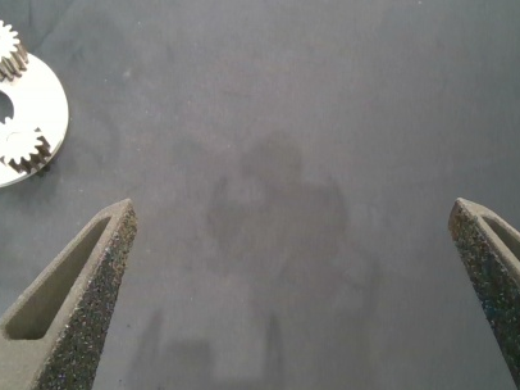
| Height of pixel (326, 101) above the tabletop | 0.0 centimeters. |
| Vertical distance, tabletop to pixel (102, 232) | 26.3 centimeters. |
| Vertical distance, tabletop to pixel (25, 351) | 29.0 centimeters. |
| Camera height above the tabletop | 37.2 centimeters. |
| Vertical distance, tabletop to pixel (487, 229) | 27.9 centimeters. |
